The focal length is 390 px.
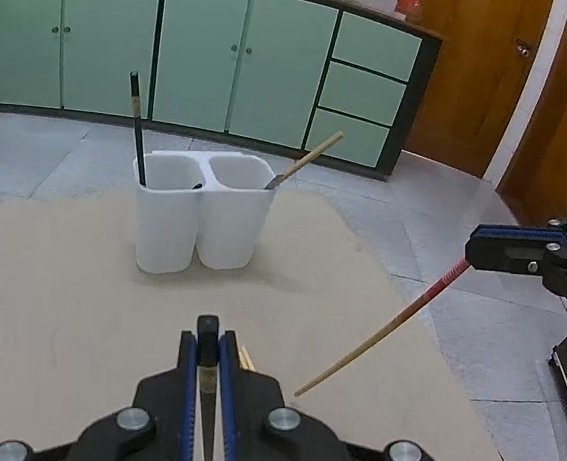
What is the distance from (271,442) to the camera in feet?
0.246

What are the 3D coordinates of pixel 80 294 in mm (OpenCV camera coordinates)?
(-218, 69, 380)

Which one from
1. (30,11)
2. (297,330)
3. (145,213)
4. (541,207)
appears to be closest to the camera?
(145,213)

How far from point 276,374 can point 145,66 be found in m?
1.607

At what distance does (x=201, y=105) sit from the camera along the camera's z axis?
171.2 cm

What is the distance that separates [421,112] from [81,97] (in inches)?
76.80

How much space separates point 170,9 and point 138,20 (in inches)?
5.89

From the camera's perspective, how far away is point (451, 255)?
1.644 metres

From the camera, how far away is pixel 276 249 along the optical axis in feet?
1.737

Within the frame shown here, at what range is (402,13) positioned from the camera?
1695 mm

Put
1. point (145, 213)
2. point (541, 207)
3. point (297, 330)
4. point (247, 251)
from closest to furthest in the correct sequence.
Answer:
point (145, 213) → point (297, 330) → point (247, 251) → point (541, 207)

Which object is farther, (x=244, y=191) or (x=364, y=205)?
(x=364, y=205)

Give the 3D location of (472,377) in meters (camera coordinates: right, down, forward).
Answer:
(0.645, 0.462, 1.122)

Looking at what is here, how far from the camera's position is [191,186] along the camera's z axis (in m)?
0.431

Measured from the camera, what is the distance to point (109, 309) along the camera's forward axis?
14.88 inches

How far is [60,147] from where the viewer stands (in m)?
1.489

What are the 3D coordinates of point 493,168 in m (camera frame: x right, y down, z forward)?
(1.519, -0.440, 2.490)

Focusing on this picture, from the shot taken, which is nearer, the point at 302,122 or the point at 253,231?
the point at 253,231

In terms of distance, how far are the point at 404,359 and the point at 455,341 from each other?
936mm

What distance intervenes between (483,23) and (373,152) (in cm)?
117.6

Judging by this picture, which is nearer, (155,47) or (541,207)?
(155,47)

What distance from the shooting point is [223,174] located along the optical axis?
441 millimetres

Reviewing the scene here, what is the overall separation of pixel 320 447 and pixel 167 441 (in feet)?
0.107
